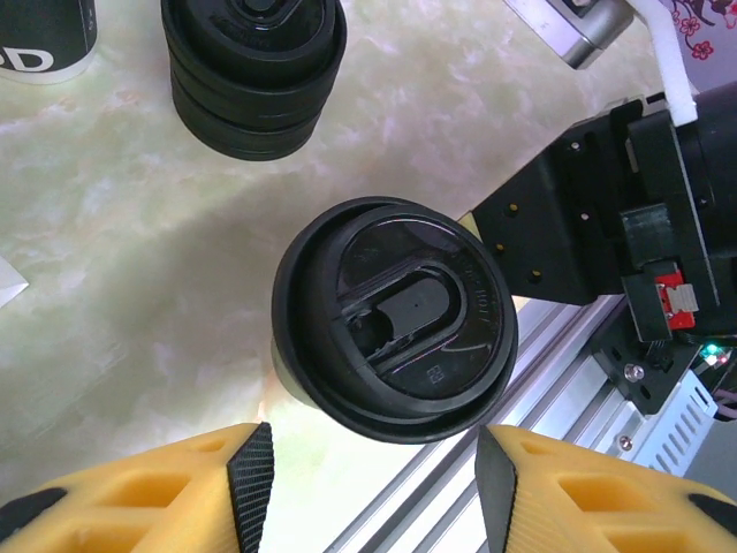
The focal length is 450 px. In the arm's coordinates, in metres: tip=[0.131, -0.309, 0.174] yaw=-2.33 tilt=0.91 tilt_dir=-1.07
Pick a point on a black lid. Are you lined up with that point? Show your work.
Black lid: at (395, 319)
Where the gripper would land if it went straight down: (315, 422)
Offset right in the image: about 0.020 m
Offset up in the image: about 0.031 m
Image right, in the arm's axes = (cos(yaw), sin(yaw)) = (cos(-2.33), sin(-2.33)) = (-0.688, -0.725)
Image up, in the arm's axes = (-sin(yaw), cos(yaw)) = (0.725, -0.688)
Move = offset right * image right + offset up * image up = 0.020 * (-0.688, -0.725) + 0.031 * (0.725, -0.688) = (0.009, -0.036) m
Goal = tip + move = (0.131, -0.309) + (0.009, -0.036) = (0.140, -0.345) m
Length of the move = sqrt(0.009^2 + (-0.036)^2) = 0.037 m
Lined up (within 0.02 m)? 0.037 >= 0.02, so no
